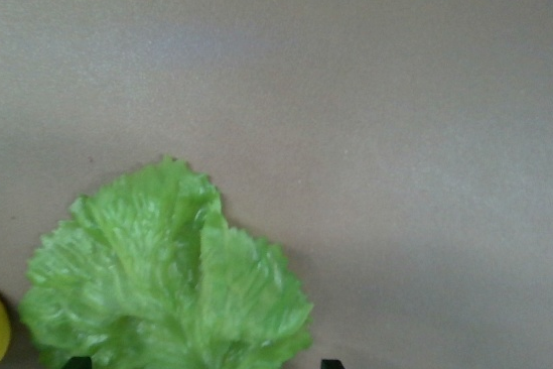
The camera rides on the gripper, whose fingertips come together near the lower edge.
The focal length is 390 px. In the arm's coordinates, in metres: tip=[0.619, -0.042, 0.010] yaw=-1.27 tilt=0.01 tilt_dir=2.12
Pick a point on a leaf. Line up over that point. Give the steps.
Leaf: at (174, 327)
Going straight down, the gripper lands at: (209, 367)
Offset right in the picture ≈ -0.014 m
Offset up in the picture ≈ 0.018 m
Picture right, in the arm's axes = (cos(yaw), sin(yaw)) = (cos(-1.27), sin(-1.27)) = (0.296, -0.955)
Picture up, in the arm's axes = (-sin(yaw), cos(yaw)) = (0.955, 0.296)
Move = offset right × picture right + offset up × picture up = -0.014 × (0.296, -0.955) + 0.018 × (0.955, 0.296) = (0.013, 0.019) m
Target = tip + move = (0.619, -0.042) + (0.013, 0.019) = (0.632, -0.023) m
Length of the move = √(0.013² + 0.019²) = 0.023 m
Lined up to begin with (within 0.02 m)? 0.023 ≥ 0.02, so no
